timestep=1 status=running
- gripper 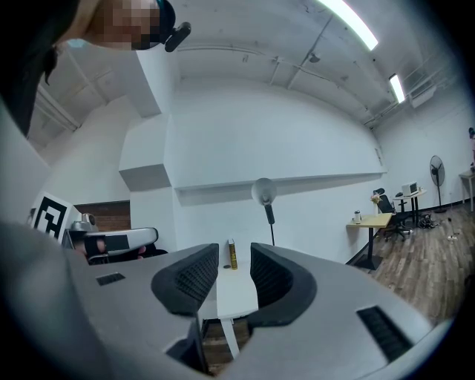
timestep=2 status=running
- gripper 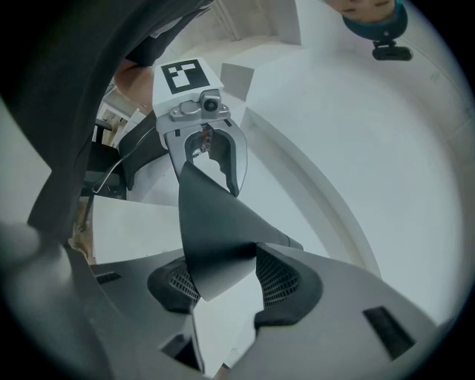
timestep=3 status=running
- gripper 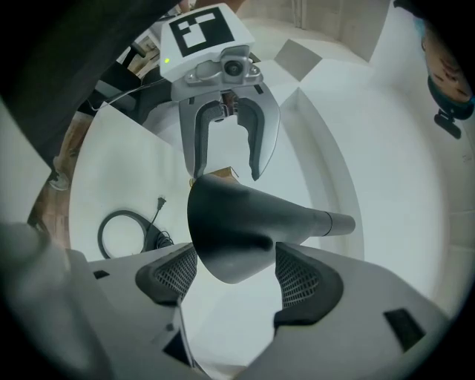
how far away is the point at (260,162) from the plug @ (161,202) approximately 37.2 centimeters
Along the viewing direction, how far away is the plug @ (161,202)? approximately 34.5 centimeters
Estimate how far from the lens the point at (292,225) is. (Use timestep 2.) approximately 54.0 centimeters
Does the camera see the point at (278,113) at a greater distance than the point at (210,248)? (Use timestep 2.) yes
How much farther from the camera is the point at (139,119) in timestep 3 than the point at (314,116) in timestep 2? 9.6 centimeters
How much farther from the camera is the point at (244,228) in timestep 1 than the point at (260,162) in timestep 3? 90.7 centimeters
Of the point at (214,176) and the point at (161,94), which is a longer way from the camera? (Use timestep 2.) the point at (214,176)
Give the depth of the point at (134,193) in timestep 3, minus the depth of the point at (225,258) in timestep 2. 17.1 centimeters
